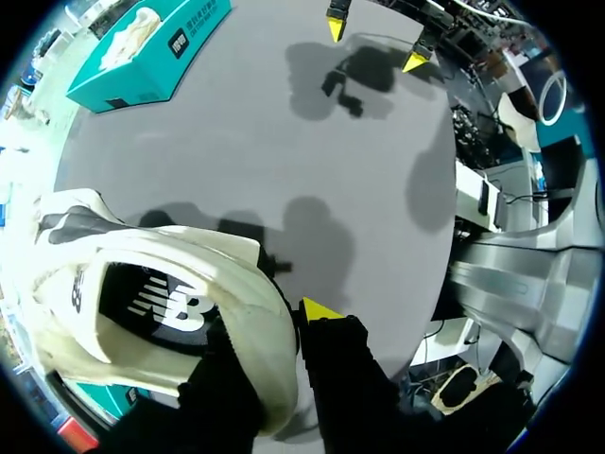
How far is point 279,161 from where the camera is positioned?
0.297 m

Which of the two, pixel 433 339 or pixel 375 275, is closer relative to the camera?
pixel 375 275

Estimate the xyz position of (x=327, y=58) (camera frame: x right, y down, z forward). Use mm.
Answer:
(65, -344, 299)

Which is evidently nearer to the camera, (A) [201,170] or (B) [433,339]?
(A) [201,170]

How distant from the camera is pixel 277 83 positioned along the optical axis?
294 millimetres

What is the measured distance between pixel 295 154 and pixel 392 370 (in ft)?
1.582

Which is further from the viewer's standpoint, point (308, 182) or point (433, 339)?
point (433, 339)

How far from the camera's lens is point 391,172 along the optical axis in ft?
1.020

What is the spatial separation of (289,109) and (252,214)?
187 millimetres

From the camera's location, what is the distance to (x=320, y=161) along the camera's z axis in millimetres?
302

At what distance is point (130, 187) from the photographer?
0.906ft

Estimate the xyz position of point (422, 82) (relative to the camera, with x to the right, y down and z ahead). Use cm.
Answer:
(30.3, -34.5, 31.4)

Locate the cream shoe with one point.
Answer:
(171, 274)

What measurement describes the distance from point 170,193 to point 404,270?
0.426 metres

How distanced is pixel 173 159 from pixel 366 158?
0.328m

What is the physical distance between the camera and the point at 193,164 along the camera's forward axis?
11.28 inches

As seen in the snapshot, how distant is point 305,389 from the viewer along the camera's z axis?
307 millimetres

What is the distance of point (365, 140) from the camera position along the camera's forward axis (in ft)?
1.006
